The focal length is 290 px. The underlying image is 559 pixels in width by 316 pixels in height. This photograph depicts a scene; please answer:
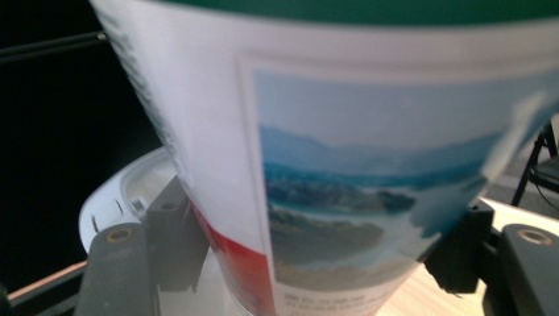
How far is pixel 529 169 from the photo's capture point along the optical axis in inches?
37.95

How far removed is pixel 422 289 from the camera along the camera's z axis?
0.386 metres

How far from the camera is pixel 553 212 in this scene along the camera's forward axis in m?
1.312

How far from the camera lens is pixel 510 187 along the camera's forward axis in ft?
4.902

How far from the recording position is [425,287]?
0.388m
